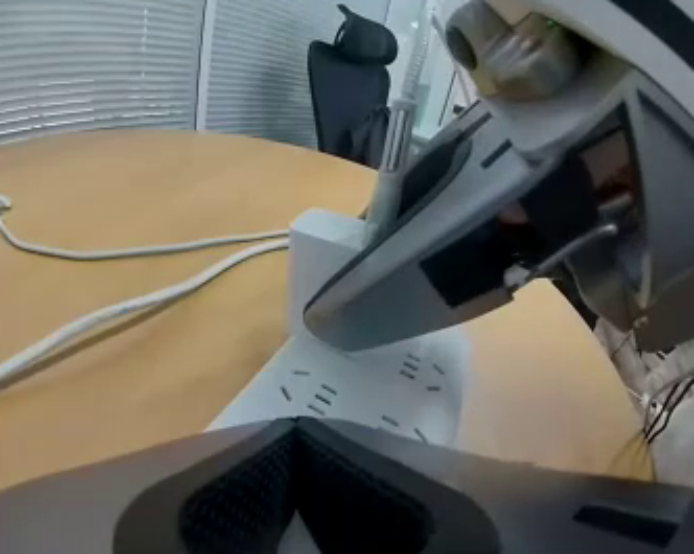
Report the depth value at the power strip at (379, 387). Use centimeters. The depth is 14.8 centimeters.
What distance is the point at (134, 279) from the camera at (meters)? 0.184 meters from the camera.
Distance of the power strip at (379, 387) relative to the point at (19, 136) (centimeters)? Best guess: 80.0 centimeters.
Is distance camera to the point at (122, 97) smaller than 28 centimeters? no
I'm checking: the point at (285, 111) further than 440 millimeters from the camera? yes
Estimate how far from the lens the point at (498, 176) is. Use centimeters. Estimated at 7.9 centimeters.
